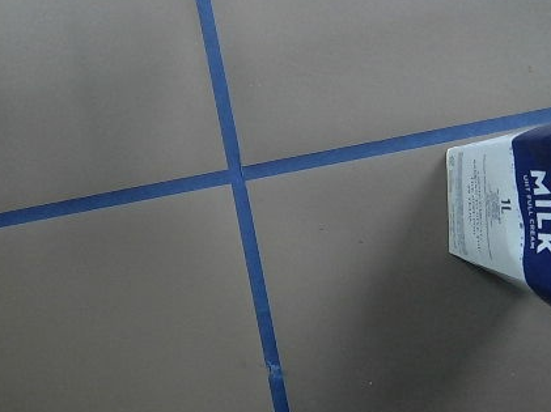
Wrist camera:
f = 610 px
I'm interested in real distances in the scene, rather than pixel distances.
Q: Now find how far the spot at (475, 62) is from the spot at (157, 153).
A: 21.8 centimeters
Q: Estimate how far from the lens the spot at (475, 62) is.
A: 39.9 centimeters
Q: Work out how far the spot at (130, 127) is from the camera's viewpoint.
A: 40.0 centimeters
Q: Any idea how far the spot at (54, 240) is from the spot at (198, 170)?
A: 10.7 centimeters
